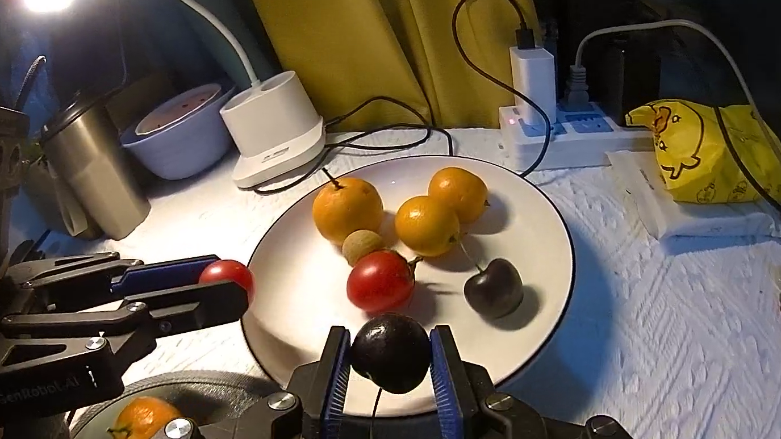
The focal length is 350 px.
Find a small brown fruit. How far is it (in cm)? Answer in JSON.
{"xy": [361, 242], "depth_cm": 19.0}
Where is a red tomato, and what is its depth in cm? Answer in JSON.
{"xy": [380, 280], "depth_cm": 16.4}
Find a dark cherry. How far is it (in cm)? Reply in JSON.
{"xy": [493, 295], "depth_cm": 15.1}
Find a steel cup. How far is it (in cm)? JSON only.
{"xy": [92, 172], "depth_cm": 25.5}
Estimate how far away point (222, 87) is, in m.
0.36
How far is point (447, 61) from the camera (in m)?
0.28
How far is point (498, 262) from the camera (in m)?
0.16
